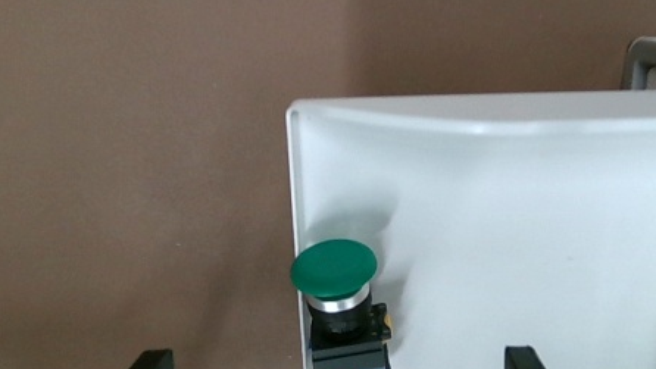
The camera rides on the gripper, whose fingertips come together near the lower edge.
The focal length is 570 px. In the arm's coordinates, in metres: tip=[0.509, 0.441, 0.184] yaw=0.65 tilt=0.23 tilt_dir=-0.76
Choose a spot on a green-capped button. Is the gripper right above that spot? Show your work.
Green-capped button: at (333, 268)
Spot straight below the gripper: (342, 205)
Offset right in the image: about -0.004 m
Offset up in the image: about -0.016 m
Image right, in the arm's axes = (cos(yaw), sin(yaw)) = (cos(0.65), sin(0.65)) = (0.796, 0.605)
Image up, in the arm's axes = (-sin(yaw), cos(yaw)) = (-0.605, 0.796)
Move = offset right * image right + offset up * image up = -0.004 * (0.796, 0.605) + (-0.016) * (-0.605, 0.796) = (0.006, -0.015) m
New position = tip + move = (0.509, 0.441) + (0.006, -0.015) = (0.515, 0.426) m
Distance to move = sqrt(0.006^2 + (-0.015)^2) = 0.016 m
Lined up (within 0.02 m)? 0.016 < 0.02, so yes
